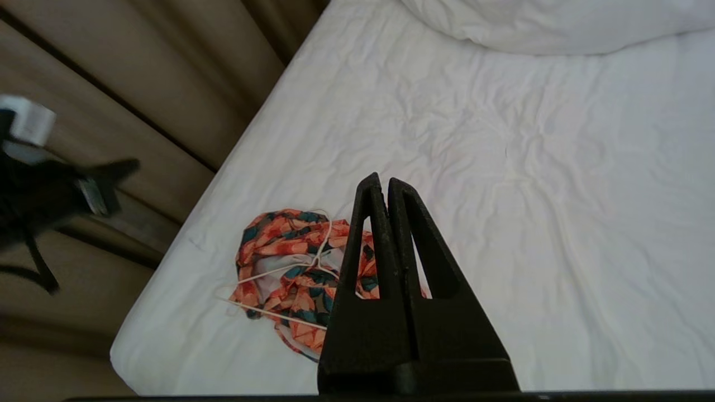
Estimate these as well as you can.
Prompt: i need the depth for the shirt located at [280, 246]
(Unit: centimetres) Round it.
Response: The range from the camera to the shirt located at [280, 246] is 71cm.

Prompt: i need the depth for the surface at [501, 223]
(Unit: centimetres) Round it.
Response: The range from the camera to the surface at [501, 223] is 67cm.

Prompt: i need the depth for the surface at [176, 41]
(Unit: centimetres) Round it.
Response: The range from the camera to the surface at [176, 41] is 118cm.

Prompt: i need the depth for the surface at [90, 47]
(Unit: centimetres) Round it.
Response: The range from the camera to the surface at [90, 47] is 95cm.

Prompt: i need the depth for the surface at [361, 125]
(Unit: centimetres) Round it.
Response: The range from the camera to the surface at [361, 125] is 90cm.

Prompt: i need the depth for the surface at [653, 358]
(Unit: centimetres) Round it.
Response: The range from the camera to the surface at [653, 358] is 50cm.

